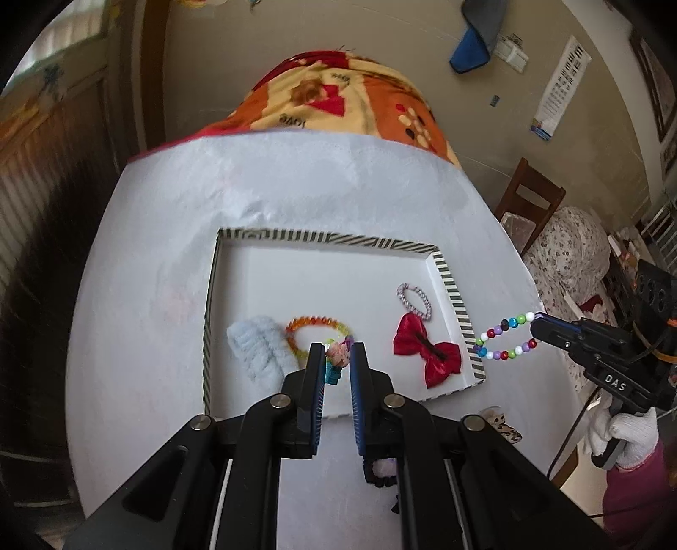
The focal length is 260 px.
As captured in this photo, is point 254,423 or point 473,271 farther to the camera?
point 473,271

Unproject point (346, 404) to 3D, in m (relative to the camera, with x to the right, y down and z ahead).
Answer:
(0.009, 0.133, 0.265)

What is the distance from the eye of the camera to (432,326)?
1.164ft

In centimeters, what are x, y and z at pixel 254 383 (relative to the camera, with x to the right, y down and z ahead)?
(-8.8, 10.4, 24.8)

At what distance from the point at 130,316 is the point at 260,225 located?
223 millimetres

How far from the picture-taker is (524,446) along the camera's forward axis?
28.1 cm

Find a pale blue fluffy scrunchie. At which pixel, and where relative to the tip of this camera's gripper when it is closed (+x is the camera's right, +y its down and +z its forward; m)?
(260, 349), offset (-0.074, 0.028, 0.104)

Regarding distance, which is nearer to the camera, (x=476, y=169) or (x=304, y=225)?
(x=304, y=225)

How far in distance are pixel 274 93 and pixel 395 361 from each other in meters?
0.579

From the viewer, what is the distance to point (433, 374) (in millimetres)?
297

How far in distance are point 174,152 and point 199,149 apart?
0.050 metres

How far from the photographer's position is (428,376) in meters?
0.296

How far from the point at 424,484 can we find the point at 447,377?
0.959ft

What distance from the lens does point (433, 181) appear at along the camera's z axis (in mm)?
503

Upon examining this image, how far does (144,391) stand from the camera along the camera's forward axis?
202 mm

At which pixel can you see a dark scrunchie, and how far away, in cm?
(381, 474), 22.7 cm

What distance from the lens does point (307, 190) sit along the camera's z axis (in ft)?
1.298

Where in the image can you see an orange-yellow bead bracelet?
[315, 328]

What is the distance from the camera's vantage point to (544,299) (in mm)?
1060

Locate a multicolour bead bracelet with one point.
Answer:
(506, 336)

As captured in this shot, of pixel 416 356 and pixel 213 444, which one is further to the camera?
pixel 416 356

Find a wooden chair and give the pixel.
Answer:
[529, 199]

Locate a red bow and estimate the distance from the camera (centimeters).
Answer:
(425, 353), 31.2 centimeters
